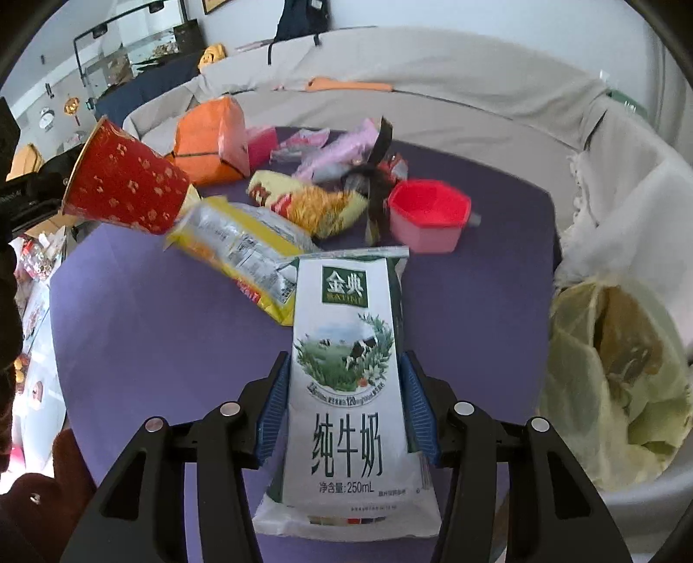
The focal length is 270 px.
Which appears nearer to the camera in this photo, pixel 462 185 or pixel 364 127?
pixel 364 127

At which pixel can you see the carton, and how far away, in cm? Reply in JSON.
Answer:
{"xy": [346, 389], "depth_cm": 9.9}

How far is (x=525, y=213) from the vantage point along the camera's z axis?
24.2 cm

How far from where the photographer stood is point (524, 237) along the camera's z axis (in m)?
0.217

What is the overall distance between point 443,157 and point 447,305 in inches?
10.07

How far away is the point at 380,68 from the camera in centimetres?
73.4

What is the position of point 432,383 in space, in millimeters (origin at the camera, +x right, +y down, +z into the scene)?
(31, 33, 89)

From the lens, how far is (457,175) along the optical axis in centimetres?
29.1

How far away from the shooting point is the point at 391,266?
0.146 m

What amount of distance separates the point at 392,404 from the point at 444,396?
0.94 inches

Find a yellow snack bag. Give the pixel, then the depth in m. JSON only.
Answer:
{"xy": [312, 203], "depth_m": 0.209}

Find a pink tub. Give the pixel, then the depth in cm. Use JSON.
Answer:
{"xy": [426, 214], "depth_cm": 23.3}

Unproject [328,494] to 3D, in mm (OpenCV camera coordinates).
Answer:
(-6, 70, 72)

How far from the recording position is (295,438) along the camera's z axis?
0.277 feet

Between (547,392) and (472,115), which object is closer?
(547,392)

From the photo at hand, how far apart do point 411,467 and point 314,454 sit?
0.038m

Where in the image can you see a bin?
(615,389)

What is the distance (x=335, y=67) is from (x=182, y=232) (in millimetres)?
1120

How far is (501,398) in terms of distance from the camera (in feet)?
0.426

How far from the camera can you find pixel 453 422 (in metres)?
0.069

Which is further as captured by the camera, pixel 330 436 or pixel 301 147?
pixel 301 147
